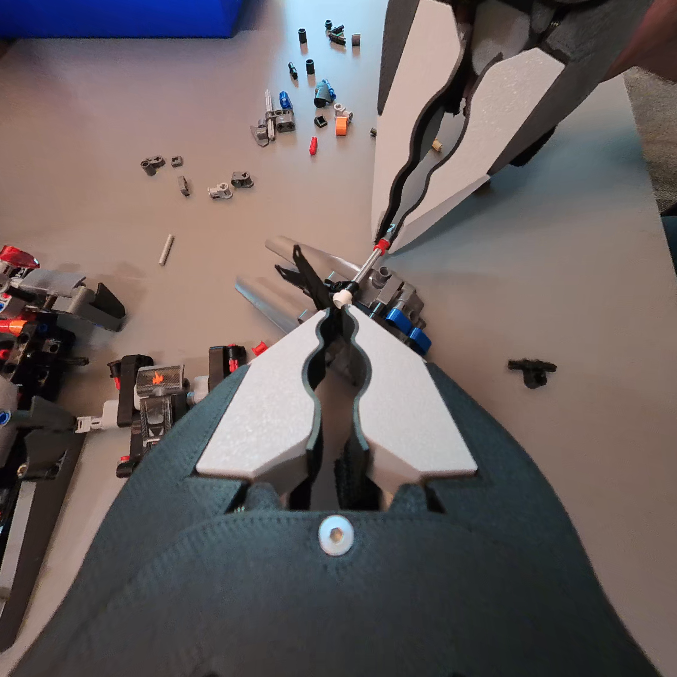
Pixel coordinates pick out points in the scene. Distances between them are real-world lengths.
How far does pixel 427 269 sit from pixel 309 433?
150 mm

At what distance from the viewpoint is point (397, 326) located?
151mm

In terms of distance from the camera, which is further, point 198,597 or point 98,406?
point 98,406

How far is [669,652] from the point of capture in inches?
4.72

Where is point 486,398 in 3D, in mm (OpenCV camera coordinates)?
(82, 34, 158)

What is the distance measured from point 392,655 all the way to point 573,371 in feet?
0.58

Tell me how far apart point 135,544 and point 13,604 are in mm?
159

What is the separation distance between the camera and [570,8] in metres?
0.10

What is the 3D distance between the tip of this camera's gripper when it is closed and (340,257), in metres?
0.04

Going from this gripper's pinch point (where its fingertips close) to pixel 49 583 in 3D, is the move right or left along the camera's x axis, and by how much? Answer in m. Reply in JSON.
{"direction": "left", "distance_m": 0.140}

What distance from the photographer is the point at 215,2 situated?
254 mm

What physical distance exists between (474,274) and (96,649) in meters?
0.21

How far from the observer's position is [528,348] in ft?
0.55

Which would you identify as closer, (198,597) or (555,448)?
(198,597)

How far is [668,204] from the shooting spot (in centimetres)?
108.3

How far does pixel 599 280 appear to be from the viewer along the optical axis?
0.18 meters

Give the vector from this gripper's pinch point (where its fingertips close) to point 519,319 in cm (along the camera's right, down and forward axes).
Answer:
(11.0, 0.4, 2.1)

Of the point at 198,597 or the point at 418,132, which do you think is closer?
the point at 198,597

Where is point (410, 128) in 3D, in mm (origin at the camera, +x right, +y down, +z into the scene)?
(35, -101, 137)

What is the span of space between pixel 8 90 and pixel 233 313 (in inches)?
13.26

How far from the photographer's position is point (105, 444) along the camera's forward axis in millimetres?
158

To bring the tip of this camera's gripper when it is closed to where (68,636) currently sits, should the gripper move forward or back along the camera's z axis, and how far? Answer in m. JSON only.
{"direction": "back", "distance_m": 0.110}

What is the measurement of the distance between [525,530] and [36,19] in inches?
20.85

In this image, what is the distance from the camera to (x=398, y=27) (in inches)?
4.81

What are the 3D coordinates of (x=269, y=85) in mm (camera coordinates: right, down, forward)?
(-62, -226, 254)
